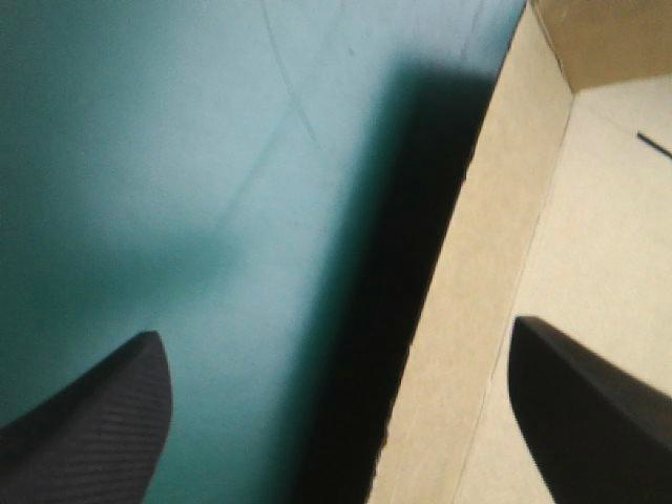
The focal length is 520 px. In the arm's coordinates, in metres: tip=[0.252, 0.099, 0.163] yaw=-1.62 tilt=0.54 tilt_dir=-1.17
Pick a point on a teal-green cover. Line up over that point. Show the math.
Teal-green cover: at (159, 158)
Spot straight below the gripper: (218, 280)
Gap right in the image: about -0.017 m
Gap up in the image: about 0.048 m
Image right, in the arm's axes = (cos(yaw), sin(yaw)) = (cos(-1.62), sin(-1.62)) = (-0.049, -0.999)
Image up, in the arm's axes = (-sin(yaw), cos(yaw)) = (0.999, -0.049)
Move = gap right * image right + gap up * image up = -0.017 * (-0.049, -0.999) + 0.048 * (0.999, -0.049) = (0.049, 0.015) m
Target = tip + move = (0.252, 0.099) + (0.049, 0.015) = (0.301, 0.114) m
Length of the move = sqrt(0.049^2 + 0.015^2) = 0.051 m
Lined up before moving (within 0.02 m)? 0.051 >= 0.02, so no
